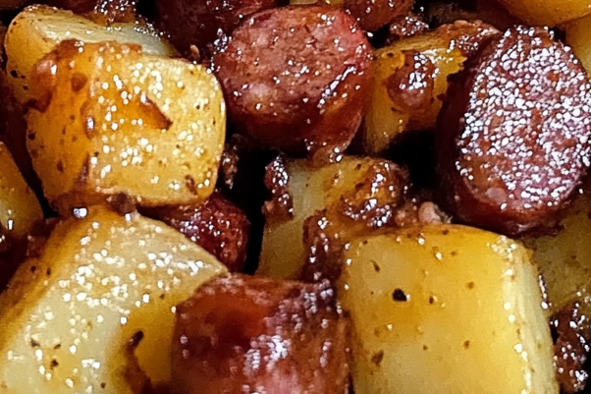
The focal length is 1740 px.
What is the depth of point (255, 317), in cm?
21.1
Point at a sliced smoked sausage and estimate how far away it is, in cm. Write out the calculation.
Location: (515, 133)
Endpoints: (488, 227), (546, 30)
Span in the image = √((546 − 488)² + (227 − 30)²) = 205 px
Physical span ≈ 2.8 cm
Depth = focal length × physical span ÷ span in the image = 1740 × 2.8 ÷ 205 = 23.8 cm
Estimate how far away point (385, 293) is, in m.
0.222
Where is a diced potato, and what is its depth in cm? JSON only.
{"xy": [80, 340], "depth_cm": 21.8}
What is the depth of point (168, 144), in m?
0.229
